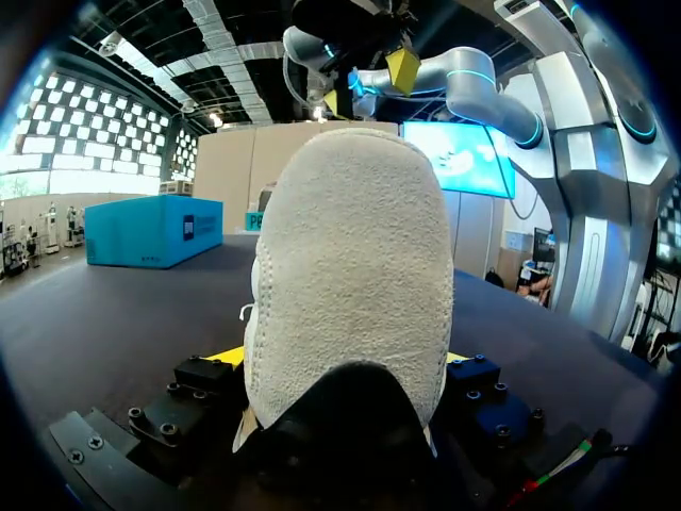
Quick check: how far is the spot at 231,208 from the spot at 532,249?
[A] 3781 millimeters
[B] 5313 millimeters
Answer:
A
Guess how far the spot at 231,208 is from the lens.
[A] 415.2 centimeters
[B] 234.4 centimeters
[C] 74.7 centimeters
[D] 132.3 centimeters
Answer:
B
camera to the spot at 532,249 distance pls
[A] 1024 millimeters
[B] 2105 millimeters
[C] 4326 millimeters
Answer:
B
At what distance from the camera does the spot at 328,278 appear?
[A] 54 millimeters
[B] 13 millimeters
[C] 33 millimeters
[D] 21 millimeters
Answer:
A
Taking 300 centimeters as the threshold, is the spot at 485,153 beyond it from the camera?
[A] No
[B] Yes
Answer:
A
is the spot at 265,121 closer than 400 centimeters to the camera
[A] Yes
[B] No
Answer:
B
